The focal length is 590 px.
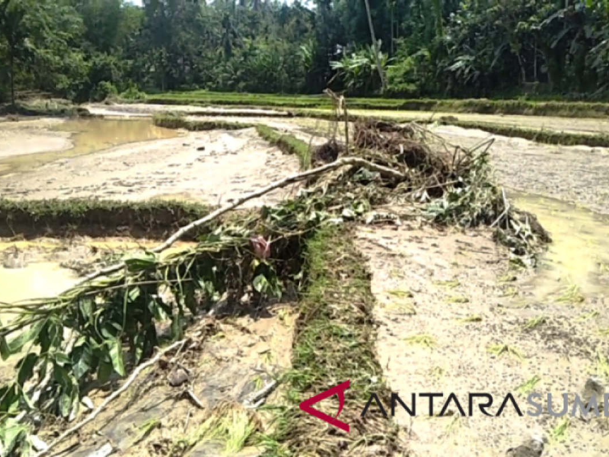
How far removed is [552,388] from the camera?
3290 millimetres

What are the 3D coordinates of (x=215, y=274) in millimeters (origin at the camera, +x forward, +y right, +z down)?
(4840, -726, 375)

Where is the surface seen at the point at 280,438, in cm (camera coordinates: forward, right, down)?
(280, -11, 99)

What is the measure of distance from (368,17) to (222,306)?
3238cm

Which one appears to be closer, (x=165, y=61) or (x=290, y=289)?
(x=290, y=289)

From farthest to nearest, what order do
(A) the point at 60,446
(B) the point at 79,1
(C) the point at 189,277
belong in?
(B) the point at 79,1, (C) the point at 189,277, (A) the point at 60,446

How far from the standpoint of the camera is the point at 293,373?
329 cm

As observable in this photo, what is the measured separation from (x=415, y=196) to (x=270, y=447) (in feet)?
16.4

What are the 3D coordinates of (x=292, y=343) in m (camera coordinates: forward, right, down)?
(4.21, -0.09, 0.81)

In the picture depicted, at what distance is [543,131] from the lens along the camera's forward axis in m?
15.7

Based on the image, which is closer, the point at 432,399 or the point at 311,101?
the point at 432,399

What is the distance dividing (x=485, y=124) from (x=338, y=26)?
24128mm

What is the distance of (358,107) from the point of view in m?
28.2

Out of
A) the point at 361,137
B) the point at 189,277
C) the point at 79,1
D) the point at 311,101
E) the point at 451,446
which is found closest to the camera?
the point at 451,446

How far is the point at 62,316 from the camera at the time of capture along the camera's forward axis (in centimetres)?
364

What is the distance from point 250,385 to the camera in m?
3.65

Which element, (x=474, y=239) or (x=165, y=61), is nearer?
(x=474, y=239)

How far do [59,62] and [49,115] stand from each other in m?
2.98

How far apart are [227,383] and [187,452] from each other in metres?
0.81

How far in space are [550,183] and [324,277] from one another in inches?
259

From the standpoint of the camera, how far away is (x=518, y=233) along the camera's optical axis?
6.18 meters

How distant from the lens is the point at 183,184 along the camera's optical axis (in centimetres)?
1114

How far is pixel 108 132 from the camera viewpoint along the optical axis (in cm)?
2439
